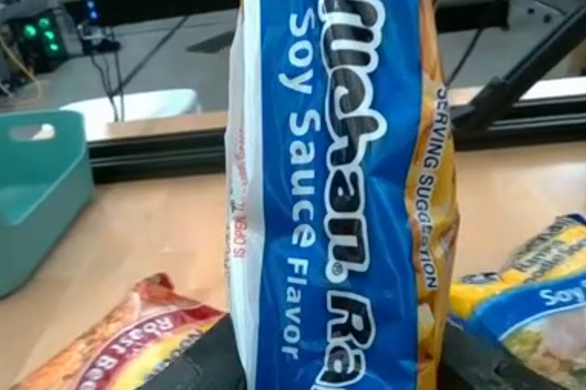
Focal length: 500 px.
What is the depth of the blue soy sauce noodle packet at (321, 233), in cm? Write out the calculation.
Actual size: about 3.3 cm
Endpoints: (227, 233), (456, 233)
Size in the image = 456 - 227 = 229 px
Distance from the camera = focal length * actual size / size in the image = 500 * 3.3 / 229 = 7.2 cm
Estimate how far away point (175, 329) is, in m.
0.260
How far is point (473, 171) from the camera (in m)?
0.447
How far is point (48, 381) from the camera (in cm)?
23.7
